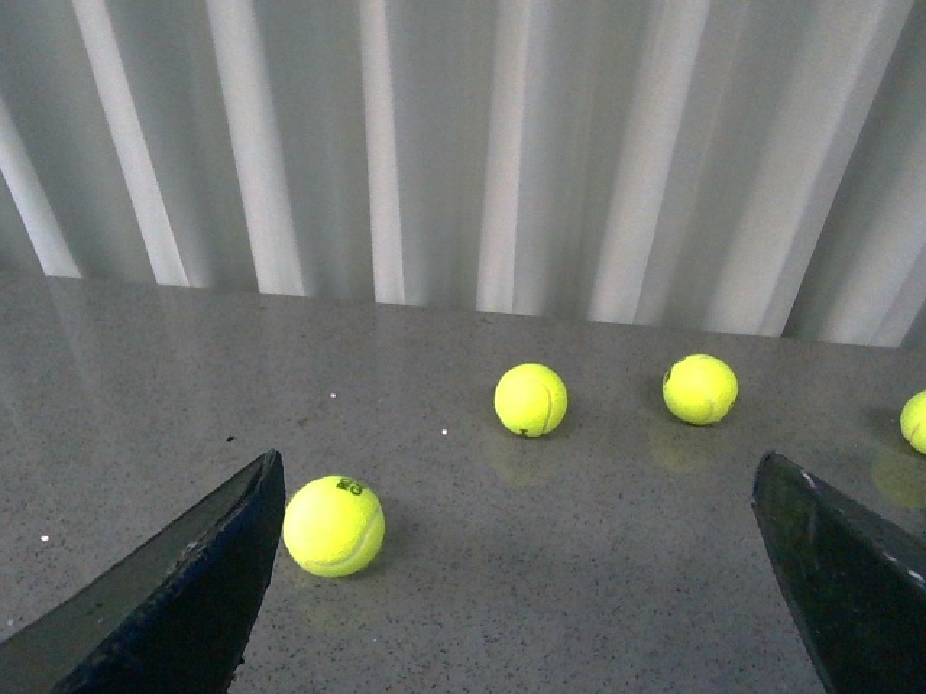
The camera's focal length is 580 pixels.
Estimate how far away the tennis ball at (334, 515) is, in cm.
37.2
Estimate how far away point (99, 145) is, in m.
0.686
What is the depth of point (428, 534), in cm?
43.2
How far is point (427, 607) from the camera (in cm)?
37.9
